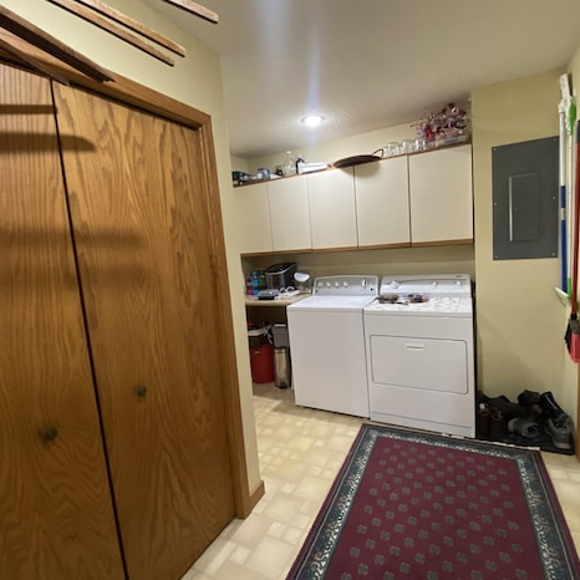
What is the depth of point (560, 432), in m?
2.06
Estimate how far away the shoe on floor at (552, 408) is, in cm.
219.7
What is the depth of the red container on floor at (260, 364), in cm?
339.8
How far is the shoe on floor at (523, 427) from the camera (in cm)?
216.6
